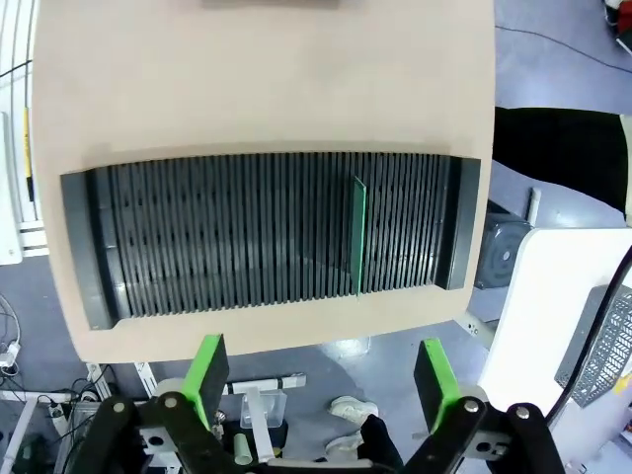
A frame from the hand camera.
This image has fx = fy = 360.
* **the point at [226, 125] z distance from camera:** 0.36 meters
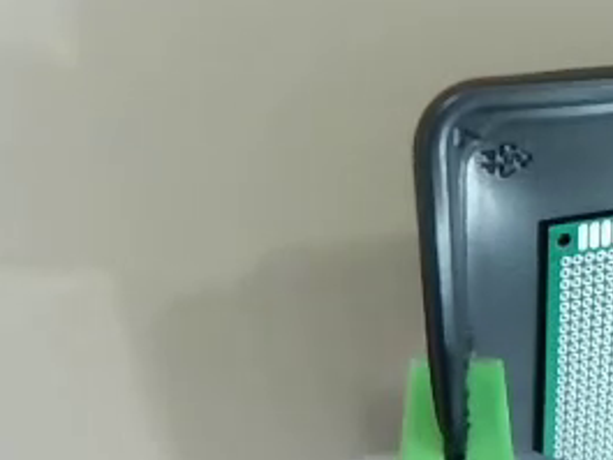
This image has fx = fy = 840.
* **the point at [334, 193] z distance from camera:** 0.20 meters
